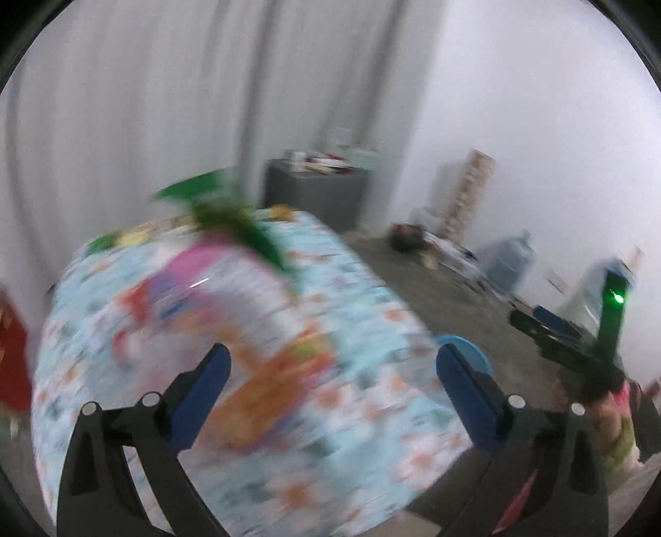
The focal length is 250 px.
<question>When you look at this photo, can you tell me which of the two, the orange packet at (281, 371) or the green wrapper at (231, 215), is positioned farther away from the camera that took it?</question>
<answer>the green wrapper</answer>
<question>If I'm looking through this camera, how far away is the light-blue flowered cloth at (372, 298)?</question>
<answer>around 0.363 metres</answer>
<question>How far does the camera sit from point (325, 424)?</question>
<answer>around 0.204 metres</answer>
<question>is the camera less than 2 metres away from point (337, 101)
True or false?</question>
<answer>true</answer>
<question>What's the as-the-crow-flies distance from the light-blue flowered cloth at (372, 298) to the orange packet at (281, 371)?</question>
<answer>around 0.205 metres</answer>
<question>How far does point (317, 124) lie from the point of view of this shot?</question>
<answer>around 1.215 metres</answer>
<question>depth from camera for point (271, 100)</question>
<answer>around 0.863 metres</answer>
